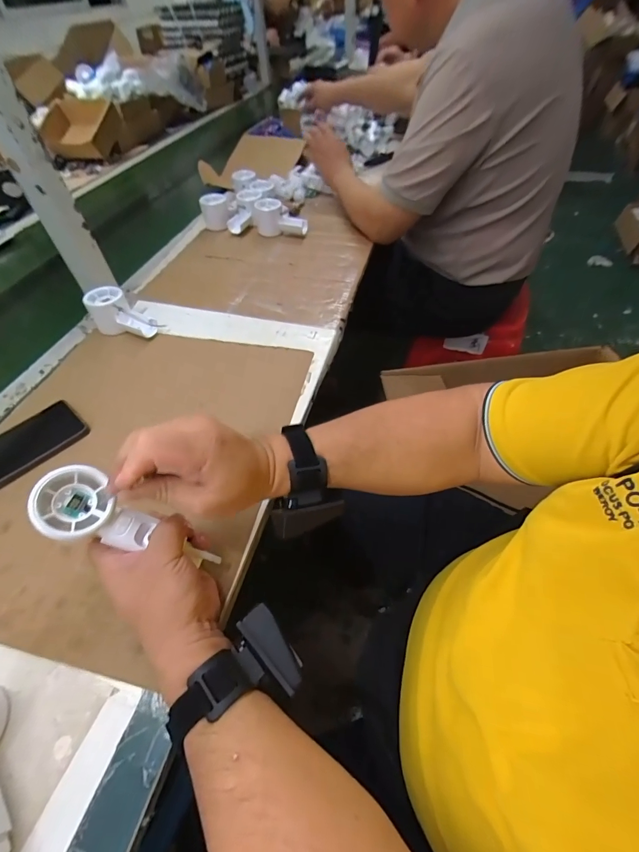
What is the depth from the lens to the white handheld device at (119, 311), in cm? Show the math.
Edges: (93, 289), (149, 339)
Actual span across the view ~ 12.2 cm
Apparent span = sqrt((149 - 93)**2 + (339 - 289)**2) = 75 px
Focal length ~ 370 px
Distance = focal length * actual span / apparent span = 370 * 12.2 / 75 = 60.2 cm
